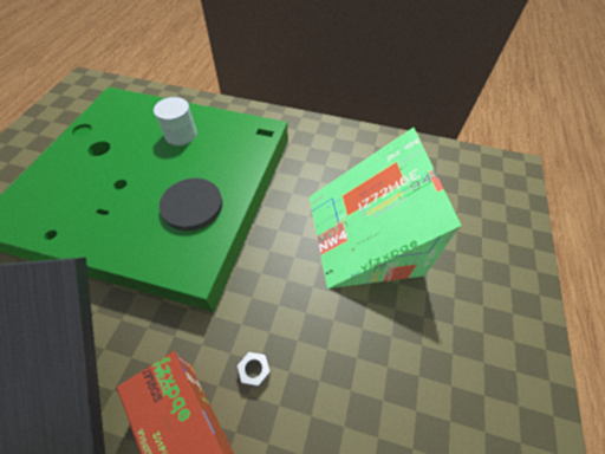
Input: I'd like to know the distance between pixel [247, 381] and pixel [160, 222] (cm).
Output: 14
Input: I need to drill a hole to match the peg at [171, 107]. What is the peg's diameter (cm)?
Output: 3
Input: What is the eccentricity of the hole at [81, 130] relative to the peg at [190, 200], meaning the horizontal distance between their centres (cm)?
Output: 16
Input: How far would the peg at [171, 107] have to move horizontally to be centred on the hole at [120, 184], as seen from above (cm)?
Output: 8
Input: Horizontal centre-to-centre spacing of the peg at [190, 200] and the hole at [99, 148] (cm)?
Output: 12
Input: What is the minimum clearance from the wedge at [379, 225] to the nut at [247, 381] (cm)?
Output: 7
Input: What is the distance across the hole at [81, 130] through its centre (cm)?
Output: 2
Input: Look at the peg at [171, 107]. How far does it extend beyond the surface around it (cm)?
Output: 3
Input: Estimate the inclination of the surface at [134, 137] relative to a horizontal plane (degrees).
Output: 0
